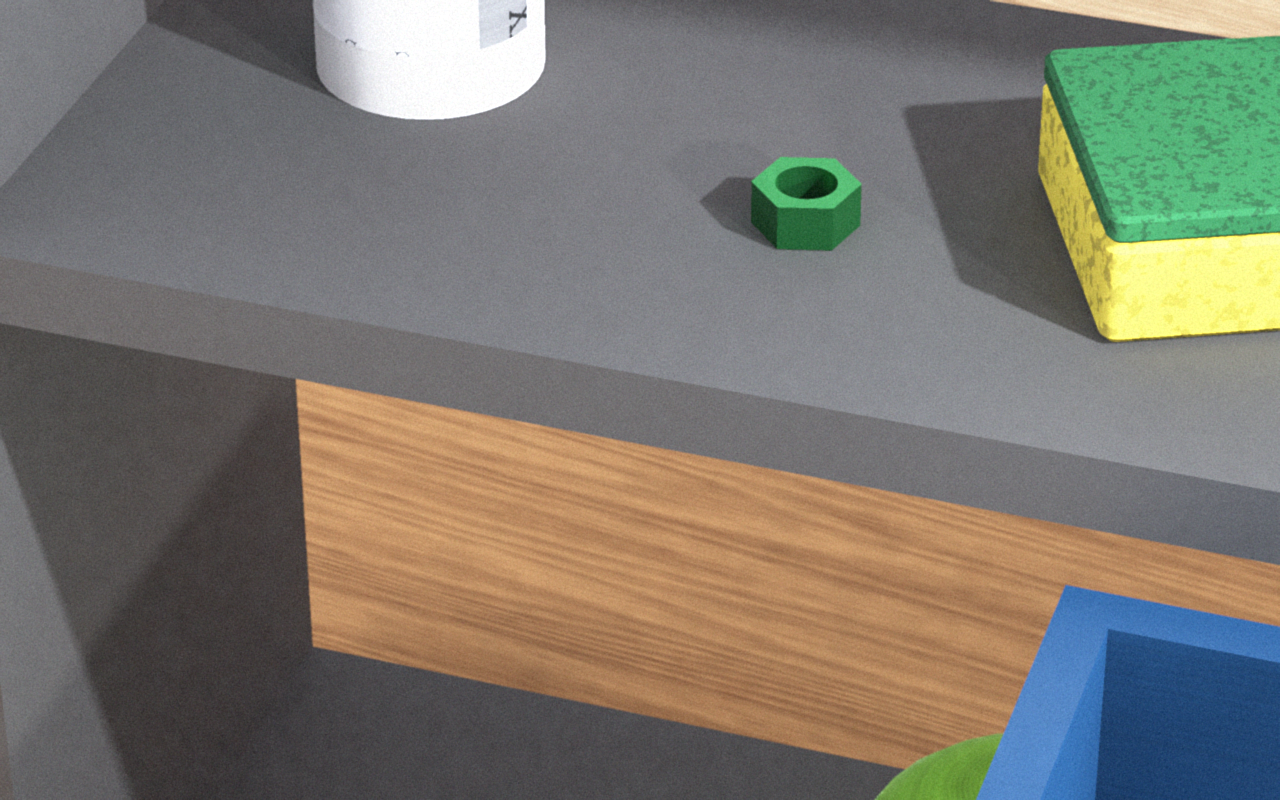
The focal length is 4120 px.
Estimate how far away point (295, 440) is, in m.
1.045
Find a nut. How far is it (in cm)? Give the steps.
Position in the image: (806, 203)
Endpoints: (751, 202), (860, 205)
Size in the image = √((860 - 751)² + (205 - 202)²) = 109 px
Real size ≈ 2.2 cm
Depth = focal length × real size / size in the image = 4120 × 2.2 / 109 = 83.2 cm
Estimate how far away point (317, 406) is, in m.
1.205
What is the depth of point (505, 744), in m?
1.051
